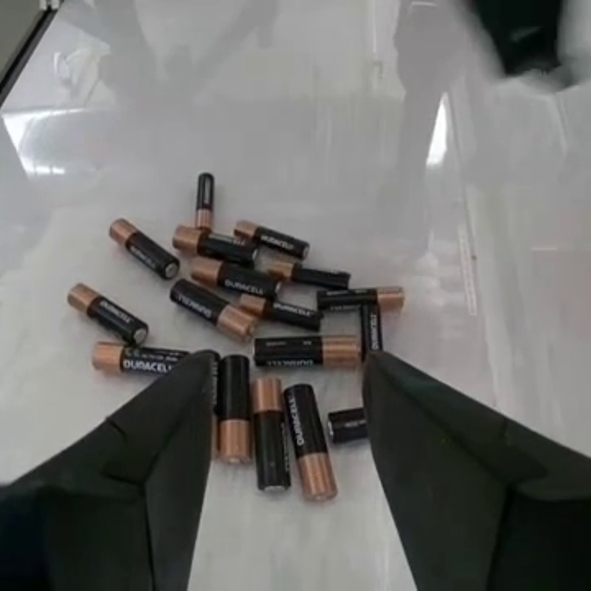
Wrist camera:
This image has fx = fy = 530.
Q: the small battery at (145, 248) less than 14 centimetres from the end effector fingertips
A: no
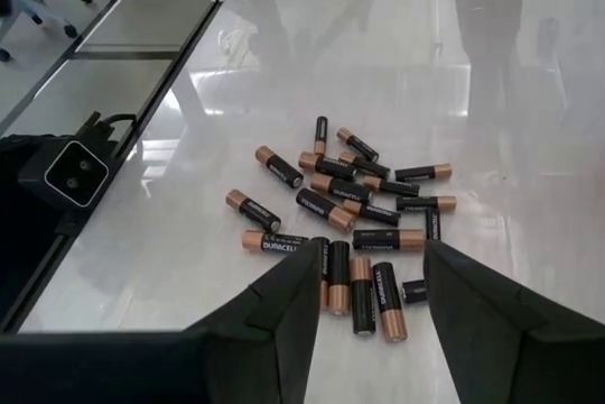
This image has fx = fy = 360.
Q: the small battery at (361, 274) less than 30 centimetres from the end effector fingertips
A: yes
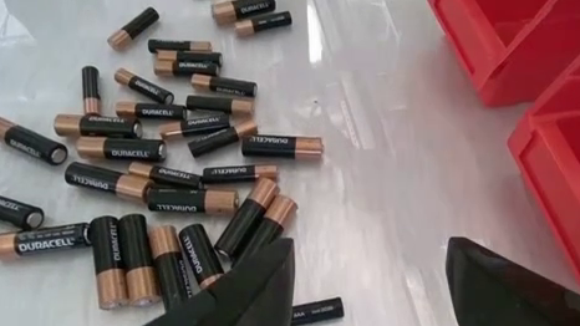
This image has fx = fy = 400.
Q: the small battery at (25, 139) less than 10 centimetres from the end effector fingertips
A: no
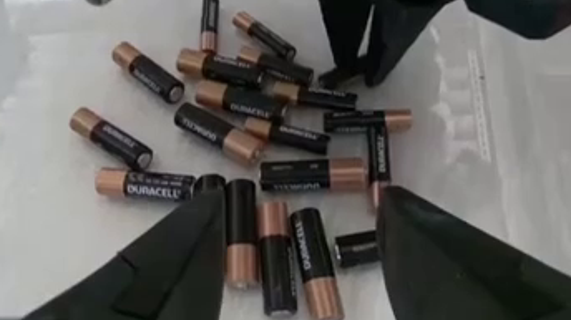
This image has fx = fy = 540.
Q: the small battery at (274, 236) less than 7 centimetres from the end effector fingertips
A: no
